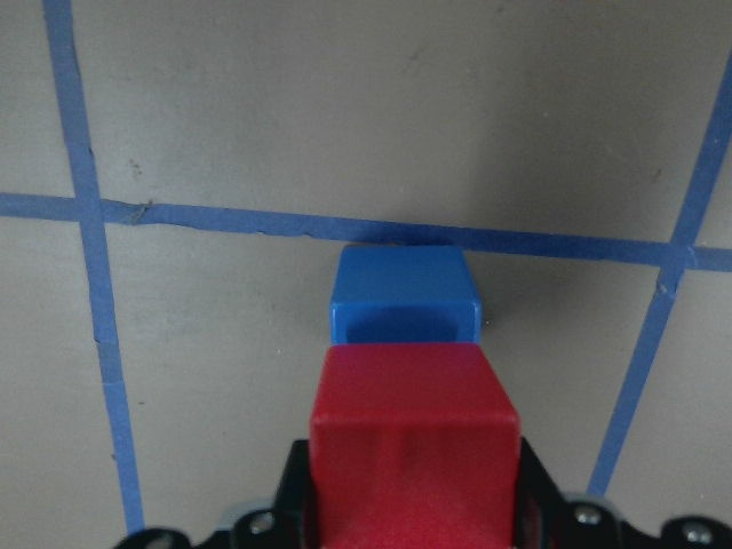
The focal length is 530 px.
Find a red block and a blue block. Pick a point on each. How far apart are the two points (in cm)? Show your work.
Red block: pixel (415, 439), depth ≈ 12.8 cm
Blue block: pixel (397, 294), depth ≈ 17.4 cm
Gap in the image plane ≈ 3.3 cm
Depth gap = 17.4 − 12.8 = 4.6 cm
Total distance = √(gap in the image plane² + depth gap²) = √(3.3² + 4.6²) = 5.7 cm
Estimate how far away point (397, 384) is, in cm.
14.1
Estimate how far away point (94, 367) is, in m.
0.242
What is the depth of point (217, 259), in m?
0.218
